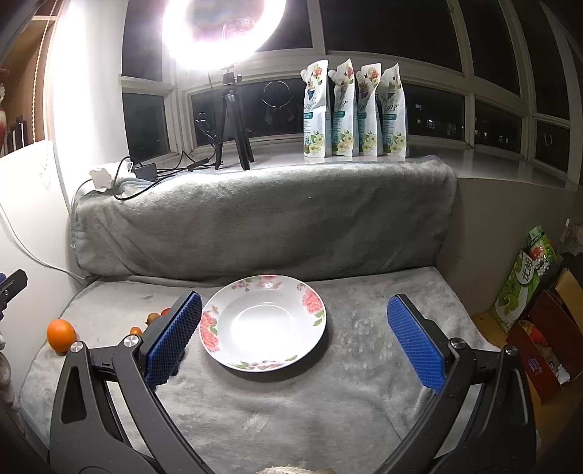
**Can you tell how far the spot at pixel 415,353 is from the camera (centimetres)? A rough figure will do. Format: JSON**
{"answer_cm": 7}

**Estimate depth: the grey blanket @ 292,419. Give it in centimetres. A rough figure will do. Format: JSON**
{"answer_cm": 18}

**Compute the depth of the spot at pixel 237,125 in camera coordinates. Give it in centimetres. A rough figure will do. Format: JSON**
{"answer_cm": 39}

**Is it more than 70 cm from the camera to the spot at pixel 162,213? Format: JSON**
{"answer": false}

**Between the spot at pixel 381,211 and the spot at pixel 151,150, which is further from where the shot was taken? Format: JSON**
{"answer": "spot at pixel 151,150"}

